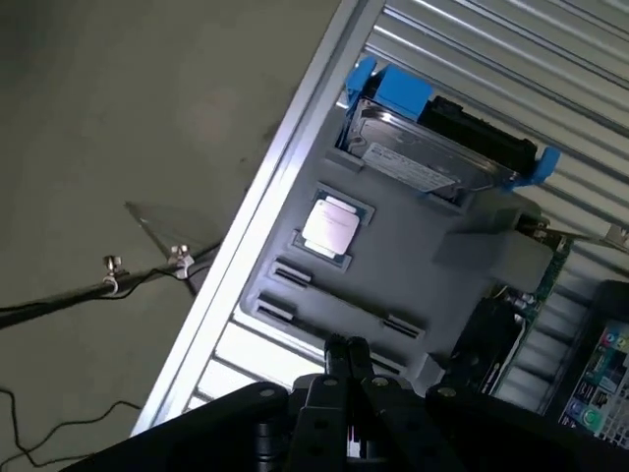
**The spot at pixel <314, 155> to the spot at pixel <183, 243>, how far, in centimetres? Reply in plain English.**
My estimate is 96.2 centimeters.

**Please report how much more distance separates the camera from the spot at pixel <183, 243> than from the spot at pixel <281, 337>. Give it in centimetres. Reply in plain English.**
It's 85.4 centimeters farther away.

**How far apart, point to point, are the spot at pixel <281, 337> and the spot at pixel <446, 322>, in centimetres? Reply in plain English.**
Straight line: 15.3 centimeters.

**Range to the spot at pixel <119, 201>, in centimetres? Reply in plain English.**
The spot at pixel <119, 201> sits about 123.3 centimeters away.

**Would you say the spot at pixel <288, 411> or the spot at pixel <150, 296> is farther from the camera? Reply in plain English.**
The farther one is the spot at pixel <150, 296>.

**How far is it from the spot at pixel <150, 296> over to the spot at pixel <288, 411>, in centimetres? Reply in plain English.**
Close to 125.1 centimeters.

